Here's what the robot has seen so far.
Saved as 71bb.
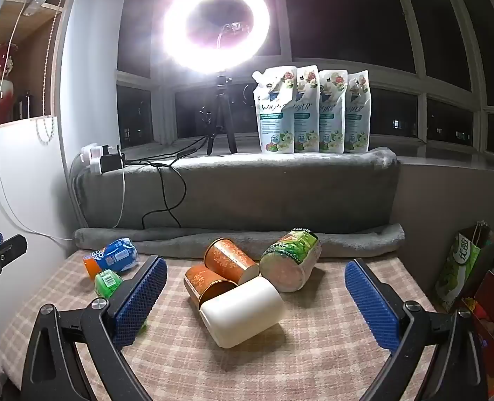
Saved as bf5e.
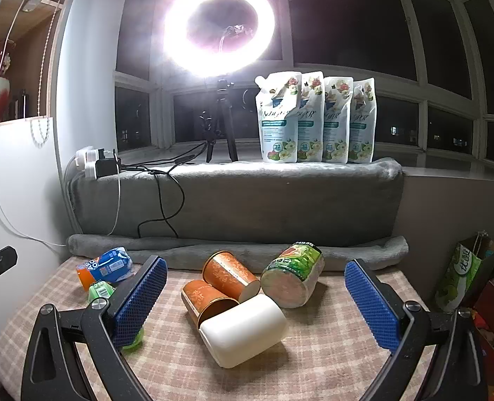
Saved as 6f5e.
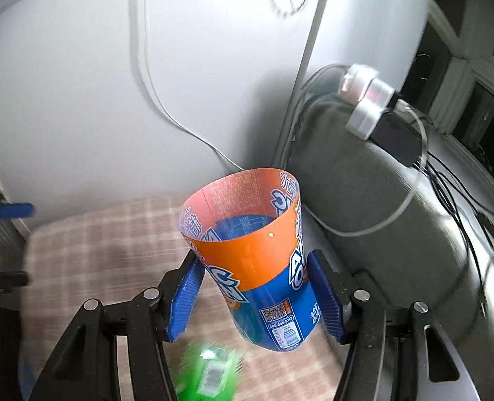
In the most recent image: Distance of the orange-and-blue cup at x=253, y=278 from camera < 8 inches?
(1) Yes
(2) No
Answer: (1)
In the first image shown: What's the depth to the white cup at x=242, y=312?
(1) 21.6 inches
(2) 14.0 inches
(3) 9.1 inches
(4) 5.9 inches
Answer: (3)
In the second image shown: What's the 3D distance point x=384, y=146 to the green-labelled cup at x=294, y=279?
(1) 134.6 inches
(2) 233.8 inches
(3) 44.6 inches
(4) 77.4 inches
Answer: (3)
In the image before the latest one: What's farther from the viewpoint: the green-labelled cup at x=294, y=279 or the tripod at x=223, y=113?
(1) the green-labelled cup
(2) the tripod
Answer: (2)
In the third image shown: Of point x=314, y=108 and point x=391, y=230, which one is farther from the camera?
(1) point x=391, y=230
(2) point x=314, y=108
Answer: (2)
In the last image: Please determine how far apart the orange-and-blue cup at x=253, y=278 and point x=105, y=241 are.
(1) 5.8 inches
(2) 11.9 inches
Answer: (2)
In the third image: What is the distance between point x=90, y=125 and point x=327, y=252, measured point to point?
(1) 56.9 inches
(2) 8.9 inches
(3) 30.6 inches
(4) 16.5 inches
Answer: (4)
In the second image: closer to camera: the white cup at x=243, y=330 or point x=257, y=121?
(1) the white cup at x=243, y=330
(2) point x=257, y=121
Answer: (1)
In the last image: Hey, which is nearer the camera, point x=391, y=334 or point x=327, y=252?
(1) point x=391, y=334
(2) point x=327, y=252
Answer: (1)
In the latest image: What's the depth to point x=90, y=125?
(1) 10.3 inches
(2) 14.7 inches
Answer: (1)
